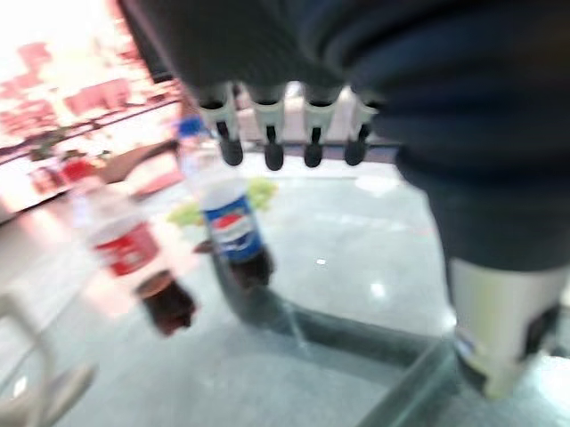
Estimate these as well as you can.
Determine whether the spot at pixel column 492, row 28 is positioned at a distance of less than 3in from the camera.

yes

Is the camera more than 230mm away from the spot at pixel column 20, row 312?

yes

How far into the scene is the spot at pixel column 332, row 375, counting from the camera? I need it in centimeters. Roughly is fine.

25cm

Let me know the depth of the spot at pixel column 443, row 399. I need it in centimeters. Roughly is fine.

21cm

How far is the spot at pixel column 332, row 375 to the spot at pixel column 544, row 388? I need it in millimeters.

156mm

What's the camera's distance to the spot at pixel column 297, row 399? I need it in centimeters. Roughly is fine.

24cm

